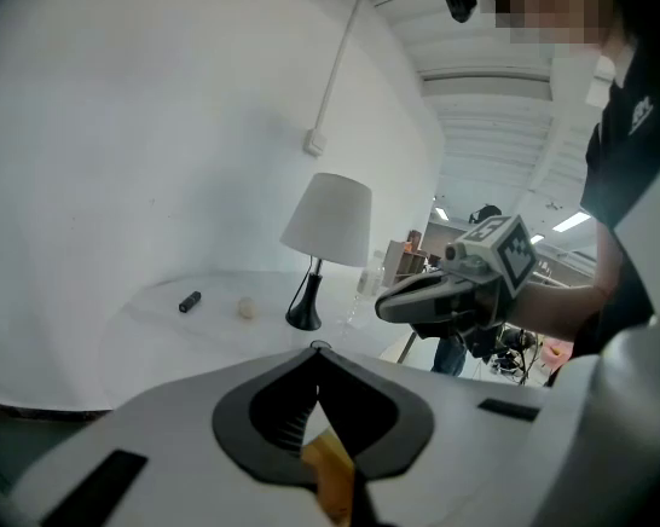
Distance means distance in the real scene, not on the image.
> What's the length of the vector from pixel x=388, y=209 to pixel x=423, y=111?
1130 mm
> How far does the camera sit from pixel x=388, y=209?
1346 mm
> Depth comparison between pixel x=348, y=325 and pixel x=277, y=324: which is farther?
pixel x=348, y=325
